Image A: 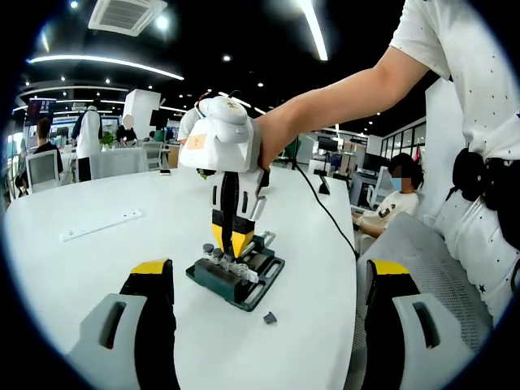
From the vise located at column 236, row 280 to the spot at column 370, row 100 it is 32cm.
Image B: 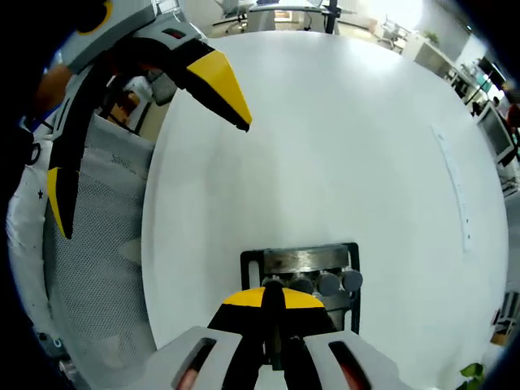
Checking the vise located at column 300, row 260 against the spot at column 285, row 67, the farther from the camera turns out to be the spot at column 285, row 67.
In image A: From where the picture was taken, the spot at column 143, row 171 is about 94cm away.
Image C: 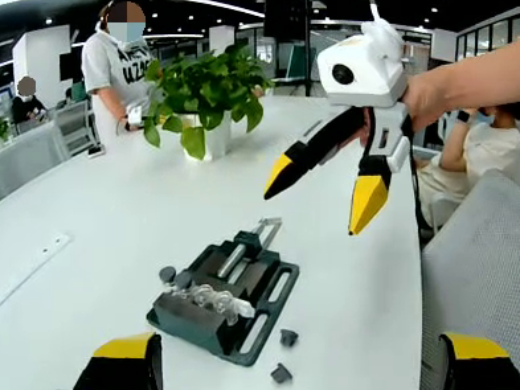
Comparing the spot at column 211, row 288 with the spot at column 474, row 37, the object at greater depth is the spot at column 474, row 37.
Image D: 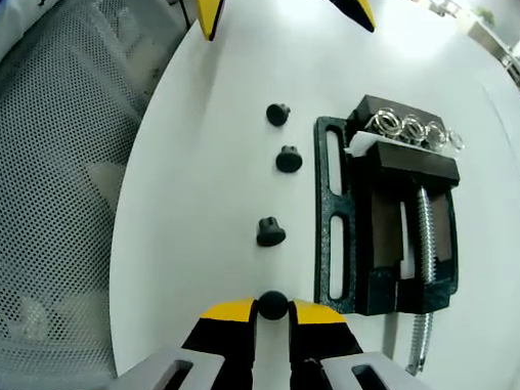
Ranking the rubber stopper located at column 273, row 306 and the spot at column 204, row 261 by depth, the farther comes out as the spot at column 204, row 261.
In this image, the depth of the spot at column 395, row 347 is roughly 12cm.
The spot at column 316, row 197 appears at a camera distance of 15cm.
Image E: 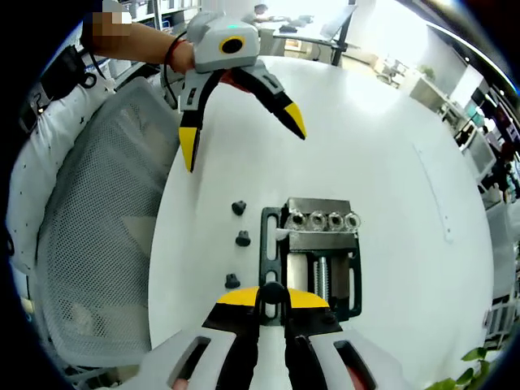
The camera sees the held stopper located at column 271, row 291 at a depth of 12cm.
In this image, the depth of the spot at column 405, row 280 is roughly 20cm.
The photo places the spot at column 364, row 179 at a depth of 27cm.
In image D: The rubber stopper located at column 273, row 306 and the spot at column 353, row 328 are 7cm apart.
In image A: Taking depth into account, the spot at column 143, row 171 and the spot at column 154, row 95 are 506cm apart.
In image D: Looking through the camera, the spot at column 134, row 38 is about 19cm away.
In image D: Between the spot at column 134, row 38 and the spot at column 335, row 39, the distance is 26cm.
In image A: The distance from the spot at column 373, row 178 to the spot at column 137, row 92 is 642cm.
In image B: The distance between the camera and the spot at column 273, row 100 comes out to 25cm.
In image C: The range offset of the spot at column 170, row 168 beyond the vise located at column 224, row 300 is 47cm.
